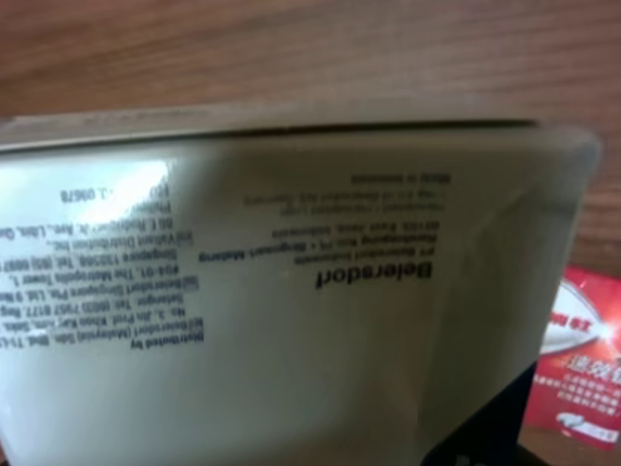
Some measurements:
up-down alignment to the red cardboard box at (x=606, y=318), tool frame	5.4cm down.
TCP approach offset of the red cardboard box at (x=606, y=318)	13.9cm.
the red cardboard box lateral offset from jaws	17.0cm to the right.
